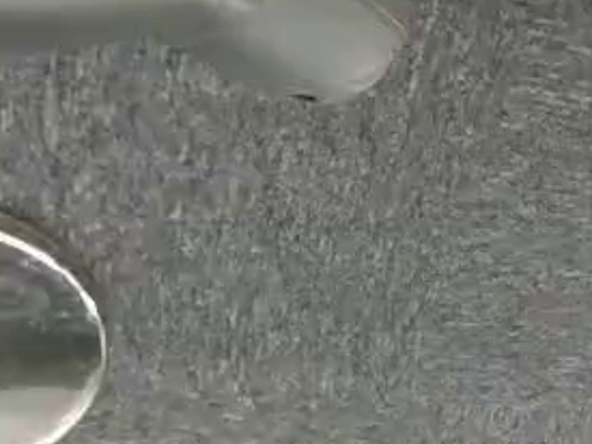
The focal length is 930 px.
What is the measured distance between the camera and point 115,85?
2.911 ft

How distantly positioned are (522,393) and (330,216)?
0.40 metres

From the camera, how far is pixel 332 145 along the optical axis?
3.137 feet

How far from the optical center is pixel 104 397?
3.527ft

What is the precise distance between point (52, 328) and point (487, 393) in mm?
545

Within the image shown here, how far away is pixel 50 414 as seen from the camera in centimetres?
104.2

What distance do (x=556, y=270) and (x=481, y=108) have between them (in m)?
0.25

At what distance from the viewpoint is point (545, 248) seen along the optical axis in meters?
1.07

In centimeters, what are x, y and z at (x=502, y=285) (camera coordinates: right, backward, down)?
(24.7, -108.9, 7.6)

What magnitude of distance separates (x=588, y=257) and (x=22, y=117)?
0.65 meters

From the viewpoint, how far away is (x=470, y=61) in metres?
0.93

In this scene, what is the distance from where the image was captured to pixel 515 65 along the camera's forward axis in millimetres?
939

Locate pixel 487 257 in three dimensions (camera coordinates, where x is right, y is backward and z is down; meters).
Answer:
(0.223, -1.065, 0.041)

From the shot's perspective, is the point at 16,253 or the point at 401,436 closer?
the point at 16,253

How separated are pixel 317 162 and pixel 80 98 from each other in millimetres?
235

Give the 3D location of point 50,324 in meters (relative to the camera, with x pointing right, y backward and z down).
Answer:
(-0.248, -0.985, 0.106)

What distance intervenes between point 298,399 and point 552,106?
459 mm

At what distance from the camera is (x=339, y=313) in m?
1.07

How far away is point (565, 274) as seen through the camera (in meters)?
1.10
